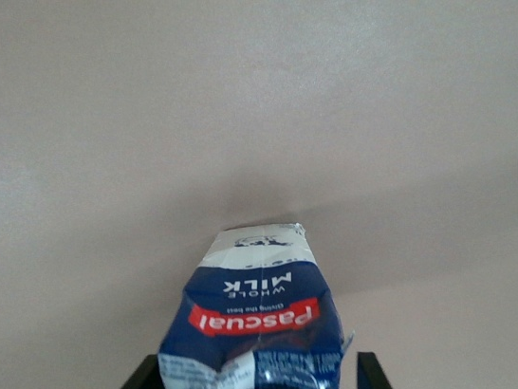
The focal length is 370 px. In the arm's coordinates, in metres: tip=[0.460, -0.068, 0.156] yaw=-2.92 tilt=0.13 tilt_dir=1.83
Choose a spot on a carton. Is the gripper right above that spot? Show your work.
Carton: pixel (254, 342)
Where the gripper would land: (261, 362)
Error right in the image ≈ -0.002 m
Error up in the image ≈ 0.025 m
Image right, in the arm's axes = (cos(yaw), sin(yaw)) = (cos(-2.92), sin(-2.92)) = (-0.976, -0.220)
Image up, in the arm's axes = (-sin(yaw), cos(yaw)) = (0.220, -0.976)
Move = error right × image right + error up × image up = -0.002 × (-0.976, -0.220) + 0.025 × (0.220, -0.976) = (0.007, -0.024) m
Goal = tip + move = (0.460, -0.068) + (0.007, -0.024) = (0.467, -0.092) m
Distance to move = √(0.007² + (-0.024)²) = 0.025 m
Lined up (within 0.02 m)? 0.025 ≥ 0.02, so no
